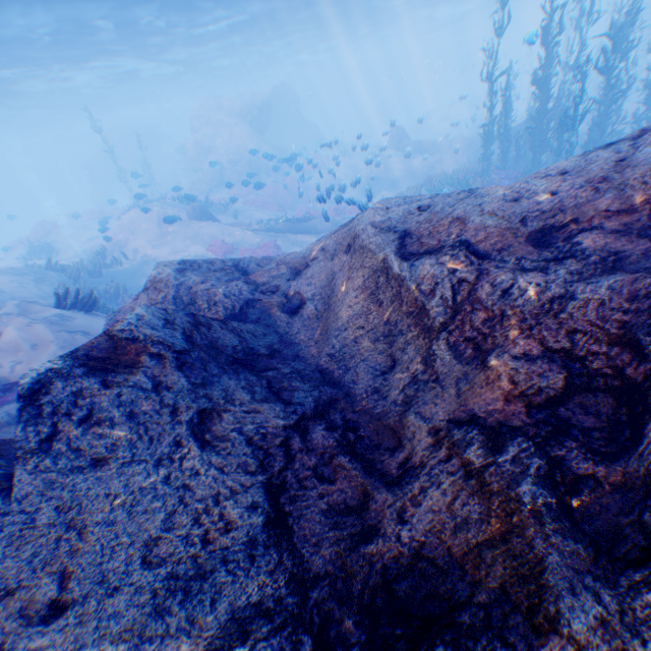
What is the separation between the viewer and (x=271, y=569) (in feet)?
7.93

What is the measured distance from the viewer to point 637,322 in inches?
99.3

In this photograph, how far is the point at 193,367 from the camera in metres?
3.55

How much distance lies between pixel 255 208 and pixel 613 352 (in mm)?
24212

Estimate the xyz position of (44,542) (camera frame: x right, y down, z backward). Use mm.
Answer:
(-2106, 1626, -2438)

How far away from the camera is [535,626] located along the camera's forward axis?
1.81 m

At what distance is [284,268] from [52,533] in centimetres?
439

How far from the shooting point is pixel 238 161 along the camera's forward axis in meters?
29.1

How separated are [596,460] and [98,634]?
364 cm

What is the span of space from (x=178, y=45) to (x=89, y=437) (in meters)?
35.2

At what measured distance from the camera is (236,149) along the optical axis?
102 ft

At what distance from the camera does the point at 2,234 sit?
56094 millimetres

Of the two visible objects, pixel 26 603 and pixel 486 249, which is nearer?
pixel 26 603

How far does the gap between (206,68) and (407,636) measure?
4932 centimetres

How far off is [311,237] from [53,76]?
27.7 meters

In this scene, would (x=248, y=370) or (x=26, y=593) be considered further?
(x=248, y=370)

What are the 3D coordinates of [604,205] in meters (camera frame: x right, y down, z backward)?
(2.85, -1.22, -3.33)

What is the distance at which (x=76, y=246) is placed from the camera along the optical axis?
77.8 feet

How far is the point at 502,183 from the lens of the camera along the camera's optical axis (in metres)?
14.7

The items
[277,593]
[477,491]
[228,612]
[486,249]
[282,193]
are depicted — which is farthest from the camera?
[282,193]

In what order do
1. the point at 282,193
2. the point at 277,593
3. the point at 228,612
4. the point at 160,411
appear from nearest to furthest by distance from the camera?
the point at 228,612, the point at 277,593, the point at 160,411, the point at 282,193

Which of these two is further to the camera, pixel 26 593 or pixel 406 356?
pixel 406 356

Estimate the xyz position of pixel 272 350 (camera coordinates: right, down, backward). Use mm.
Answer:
(-717, 335, -4371)
